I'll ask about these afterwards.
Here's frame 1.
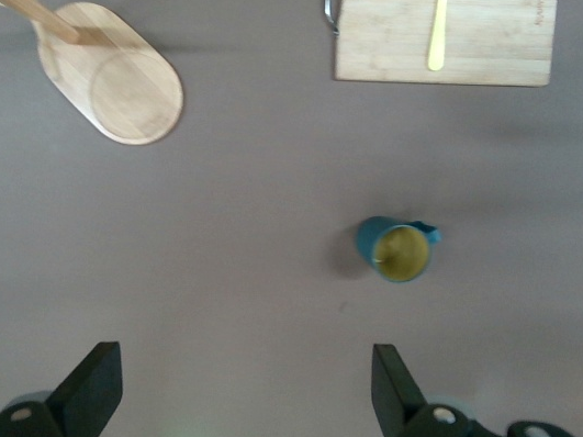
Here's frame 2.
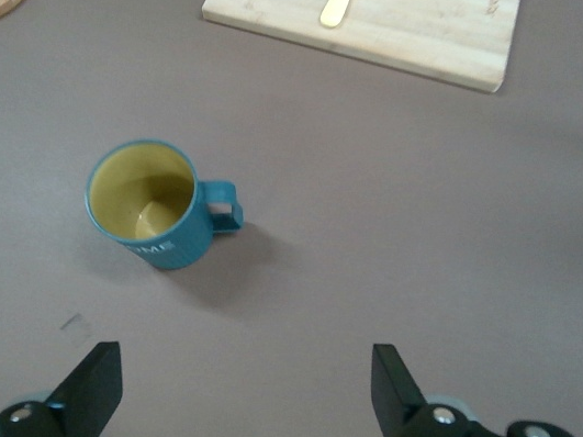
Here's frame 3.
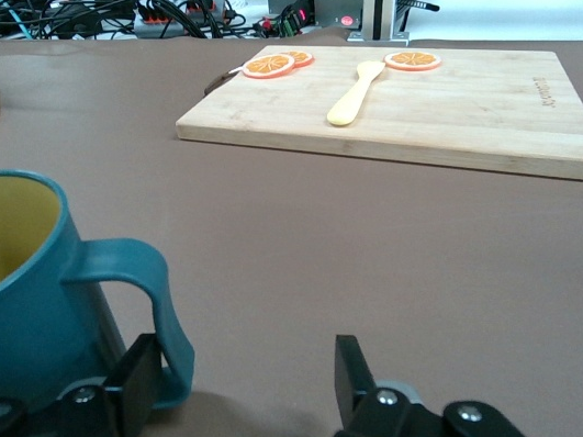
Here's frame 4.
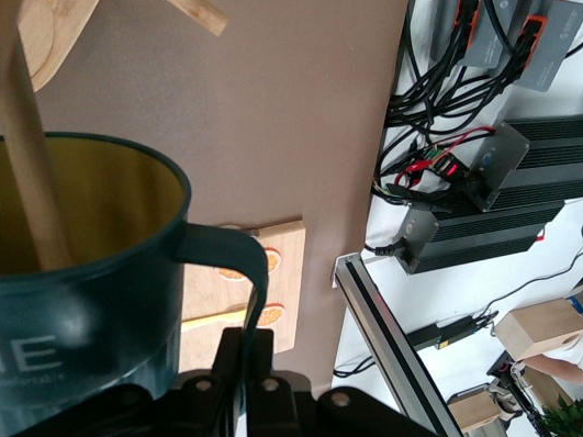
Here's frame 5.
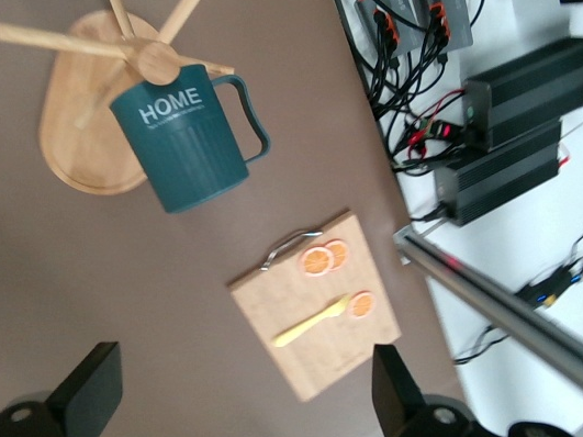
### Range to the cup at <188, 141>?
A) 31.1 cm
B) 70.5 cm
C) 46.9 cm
A

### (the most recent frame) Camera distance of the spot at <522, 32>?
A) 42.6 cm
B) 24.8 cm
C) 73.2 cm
C

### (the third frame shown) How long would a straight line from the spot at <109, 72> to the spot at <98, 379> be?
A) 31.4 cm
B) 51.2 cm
B

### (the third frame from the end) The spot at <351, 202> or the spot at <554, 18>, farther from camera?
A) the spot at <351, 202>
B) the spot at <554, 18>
B

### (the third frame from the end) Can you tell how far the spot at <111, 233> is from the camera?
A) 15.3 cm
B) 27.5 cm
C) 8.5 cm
B

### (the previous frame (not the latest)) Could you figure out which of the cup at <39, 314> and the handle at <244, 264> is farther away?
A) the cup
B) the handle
B

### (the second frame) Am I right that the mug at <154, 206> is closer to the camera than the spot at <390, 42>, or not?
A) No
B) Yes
B

